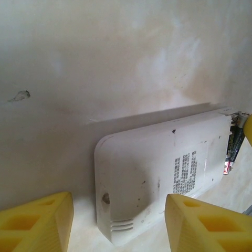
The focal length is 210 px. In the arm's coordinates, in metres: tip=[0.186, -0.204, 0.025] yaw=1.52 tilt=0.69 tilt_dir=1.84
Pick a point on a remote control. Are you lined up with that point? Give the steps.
Remote control: pixel (163, 173)
Spot straight below the gripper: (119, 203)
Gap right in the image ≈ 0.023 m
Gap up in the image ≈ 0.010 m
Image right, in the arm's axes = (cos(yaw), sin(yaw)) = (cos(1.52), sin(1.52)) = (0.051, 0.999)
Image up, in the arm's axes = (-sin(yaw), cos(yaw)) = (-0.999, 0.051)
Move = gap right × image right + gap up × image up = 0.023 × (0.051, 0.999) + 0.010 × (-0.999, 0.051) = (-0.009, 0.023) m
Goal = tip + move = (0.186, -0.204) + (-0.009, 0.023) = (0.177, -0.181) m
Distance to move = √((-0.009)² + 0.023²) = 0.025 m
Lined up (within 0.02 m)? 0.025 ≥ 0.02, so no
